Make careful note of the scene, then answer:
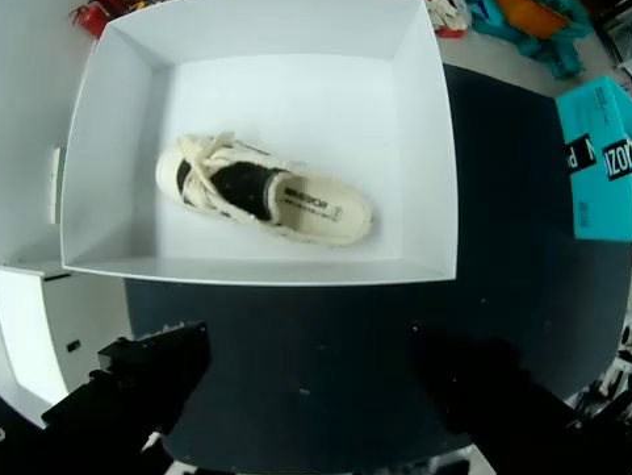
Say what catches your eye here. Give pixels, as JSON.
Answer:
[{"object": "white box", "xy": [262, 270]}]

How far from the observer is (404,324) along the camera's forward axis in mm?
353

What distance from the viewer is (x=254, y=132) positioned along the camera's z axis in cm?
33.4

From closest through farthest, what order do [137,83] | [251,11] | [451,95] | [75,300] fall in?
[251,11]
[137,83]
[451,95]
[75,300]

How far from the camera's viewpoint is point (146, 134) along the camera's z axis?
1.075 feet

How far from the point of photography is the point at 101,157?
0.831 feet

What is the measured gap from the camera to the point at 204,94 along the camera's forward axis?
0.329 meters

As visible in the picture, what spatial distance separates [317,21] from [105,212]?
35.1 cm

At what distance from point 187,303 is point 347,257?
22.1 cm

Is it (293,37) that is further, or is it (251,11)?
(293,37)

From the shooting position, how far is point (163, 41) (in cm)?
26.4

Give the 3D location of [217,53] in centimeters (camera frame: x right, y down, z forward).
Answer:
(-13.9, -26.3, 31.5)

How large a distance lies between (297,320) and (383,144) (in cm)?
25.4

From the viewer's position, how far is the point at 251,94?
1.090ft

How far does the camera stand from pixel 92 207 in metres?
0.246

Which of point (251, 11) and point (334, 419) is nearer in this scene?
point (251, 11)

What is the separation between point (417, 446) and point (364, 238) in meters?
0.387

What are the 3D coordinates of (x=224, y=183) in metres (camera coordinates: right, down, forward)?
(-0.095, -0.055, 0.272)
